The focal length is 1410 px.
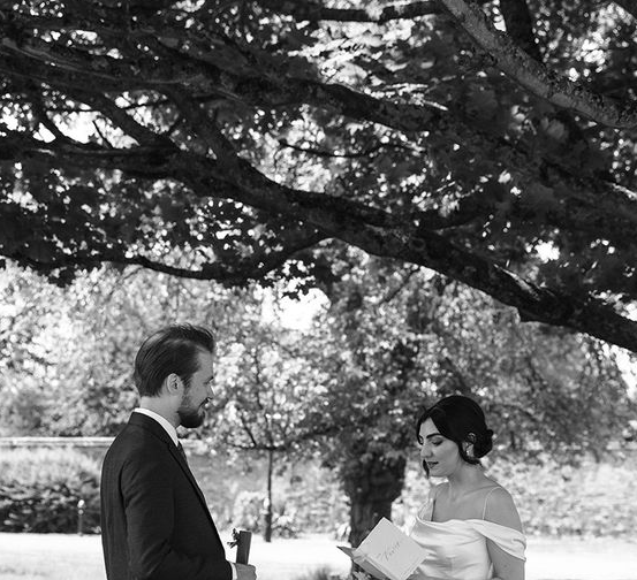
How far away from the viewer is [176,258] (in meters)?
14.6

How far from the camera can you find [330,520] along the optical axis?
30612 mm

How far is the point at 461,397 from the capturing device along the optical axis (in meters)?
5.43

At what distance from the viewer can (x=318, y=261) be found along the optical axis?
10974 millimetres

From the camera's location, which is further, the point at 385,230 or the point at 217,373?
the point at 217,373

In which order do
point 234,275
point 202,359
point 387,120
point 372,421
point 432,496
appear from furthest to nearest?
point 372,421 → point 234,275 → point 387,120 → point 432,496 → point 202,359

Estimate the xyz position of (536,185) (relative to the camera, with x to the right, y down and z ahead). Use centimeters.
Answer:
(115, -55, 743)

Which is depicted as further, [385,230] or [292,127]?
[292,127]

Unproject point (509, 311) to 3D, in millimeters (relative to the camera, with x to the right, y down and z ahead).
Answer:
(2514, 280, 18546)

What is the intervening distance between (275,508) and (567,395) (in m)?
11.4

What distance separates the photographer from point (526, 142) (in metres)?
7.49

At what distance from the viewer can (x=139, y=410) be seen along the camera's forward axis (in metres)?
4.42

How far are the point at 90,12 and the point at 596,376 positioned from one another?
598 inches

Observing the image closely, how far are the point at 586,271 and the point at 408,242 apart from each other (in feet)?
6.75

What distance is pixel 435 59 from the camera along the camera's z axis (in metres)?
8.65

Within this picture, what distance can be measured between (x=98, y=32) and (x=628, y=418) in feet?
52.5

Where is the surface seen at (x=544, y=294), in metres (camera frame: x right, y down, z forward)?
(1.40, 0.02, 8.72)

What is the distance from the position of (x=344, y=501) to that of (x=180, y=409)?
25.0 meters

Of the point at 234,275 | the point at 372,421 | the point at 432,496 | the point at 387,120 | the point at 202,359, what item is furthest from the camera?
the point at 372,421

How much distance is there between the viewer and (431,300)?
18276 mm

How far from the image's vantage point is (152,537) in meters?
4.20

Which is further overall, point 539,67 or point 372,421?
point 372,421

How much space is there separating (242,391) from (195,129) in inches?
456
